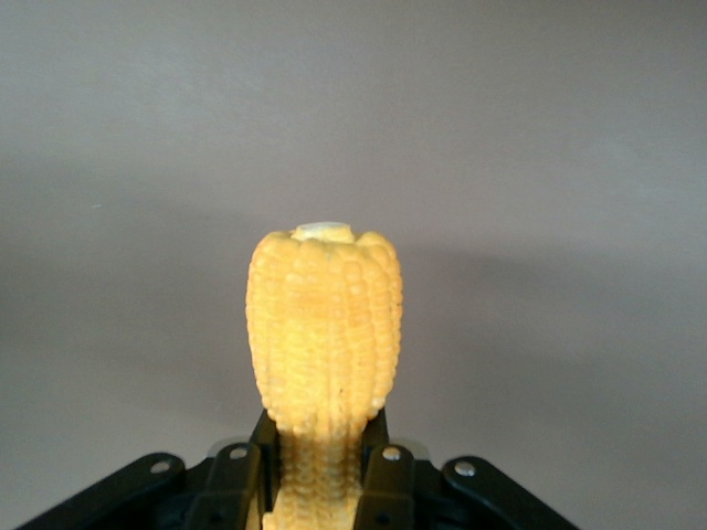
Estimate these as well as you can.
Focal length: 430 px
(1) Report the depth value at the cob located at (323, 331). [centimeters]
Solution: 12 cm from the camera.
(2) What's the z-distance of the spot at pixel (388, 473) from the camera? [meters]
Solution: It's roughly 0.11 m from the lens.
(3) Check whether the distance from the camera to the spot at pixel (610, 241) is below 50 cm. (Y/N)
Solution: Y
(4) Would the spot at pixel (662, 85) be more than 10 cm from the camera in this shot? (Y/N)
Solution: Y
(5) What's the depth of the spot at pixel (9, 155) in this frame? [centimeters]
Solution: About 30 cm.
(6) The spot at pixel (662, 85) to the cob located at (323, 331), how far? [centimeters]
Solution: Best guess: 27 cm.
